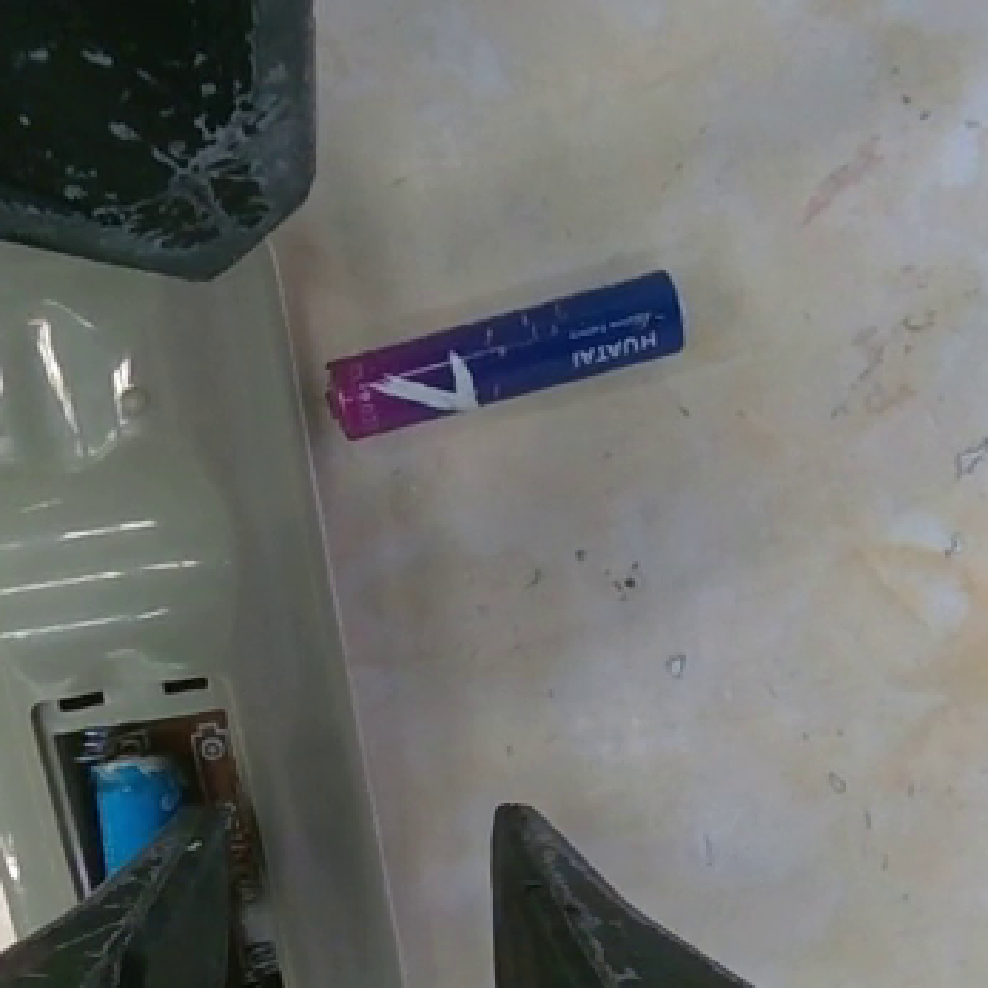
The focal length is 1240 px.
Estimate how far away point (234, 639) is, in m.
0.146
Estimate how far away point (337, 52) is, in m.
0.147
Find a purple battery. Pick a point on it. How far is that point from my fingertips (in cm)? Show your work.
Where the fingertips would meet: at (360, 833), depth ≈ 14.9 cm
Purple battery: at (607, 328), depth ≈ 14.6 cm
Ahead = object depth − fingertip depth = 14.6 − 14.9 = -0.3 cm
Right of the fingertips ≈ 2.9 cm
Down from the fingertips ≈ -6.0 cm
Straight-line distance = √(ahead² + right² + down²) = √((-0.3)² + 2.9² + (-6.0)²) = 6.7 cm
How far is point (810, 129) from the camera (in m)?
0.149
